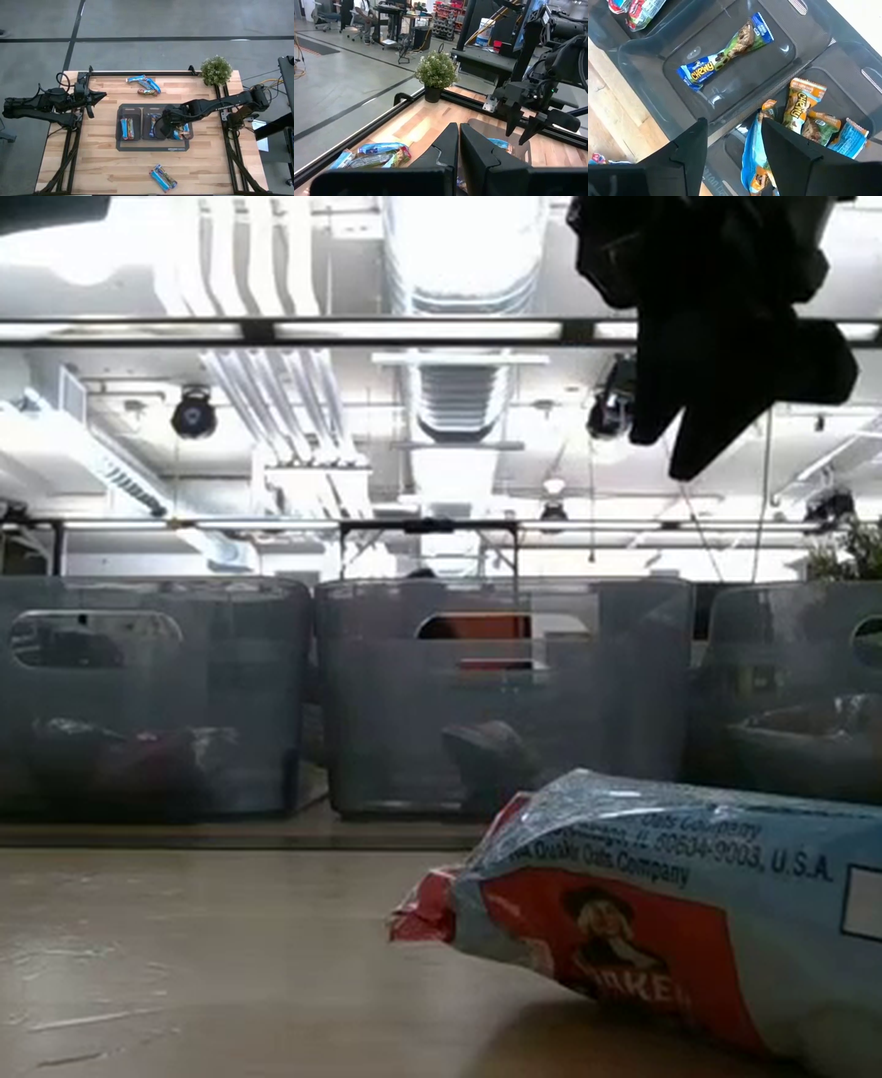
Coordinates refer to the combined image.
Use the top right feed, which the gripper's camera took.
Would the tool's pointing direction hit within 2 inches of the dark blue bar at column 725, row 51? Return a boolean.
True
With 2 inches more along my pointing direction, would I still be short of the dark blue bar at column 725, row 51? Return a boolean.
True
